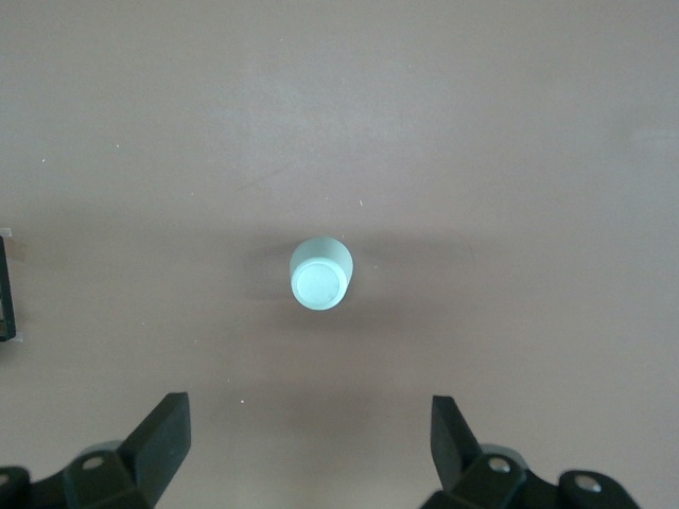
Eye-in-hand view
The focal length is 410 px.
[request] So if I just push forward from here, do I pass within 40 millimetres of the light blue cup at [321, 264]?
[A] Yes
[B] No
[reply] A
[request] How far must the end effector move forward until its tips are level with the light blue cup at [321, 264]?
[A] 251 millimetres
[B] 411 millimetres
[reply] A
